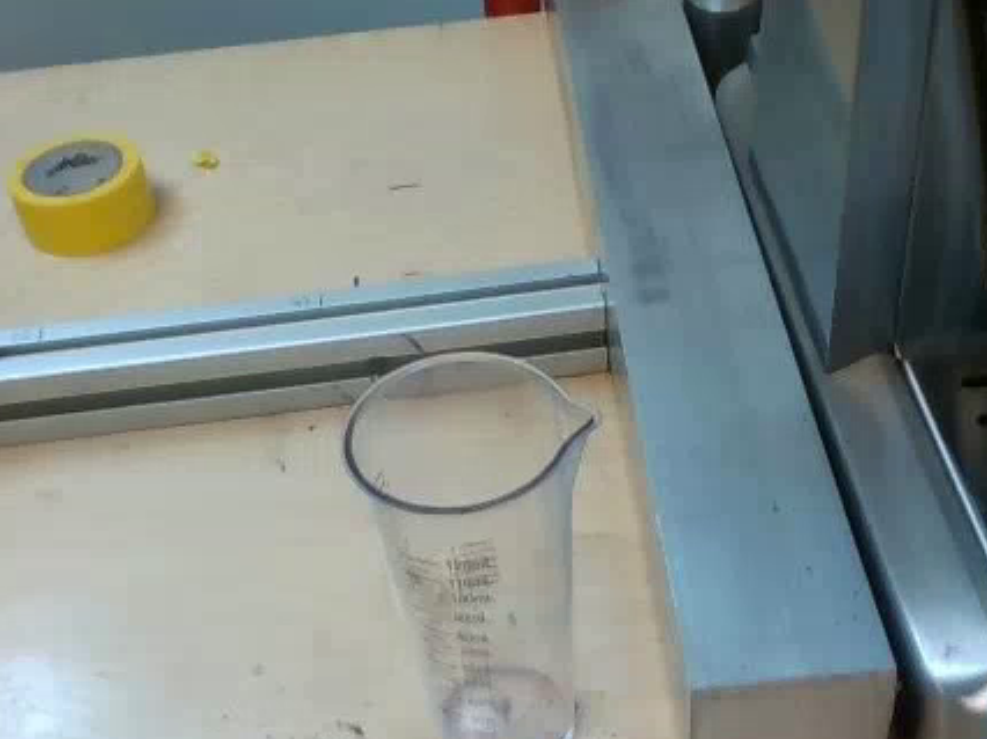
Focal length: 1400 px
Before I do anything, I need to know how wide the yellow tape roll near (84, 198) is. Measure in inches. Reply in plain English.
A grasp on the yellow tape roll near (84, 198) requires a jaw opening of about 2.1 in.
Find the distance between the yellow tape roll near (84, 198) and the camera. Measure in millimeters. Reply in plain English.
The yellow tape roll near (84, 198) lies at roughly 589 mm from the camera.
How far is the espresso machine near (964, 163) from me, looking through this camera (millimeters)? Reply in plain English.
Relative to the camera, the espresso machine near (964, 163) sits at a depth of 379 mm.
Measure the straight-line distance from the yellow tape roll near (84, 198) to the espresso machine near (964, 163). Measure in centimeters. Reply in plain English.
The yellow tape roll near (84, 198) and the espresso machine near (964, 163) sit about 36.9 cm from each other.
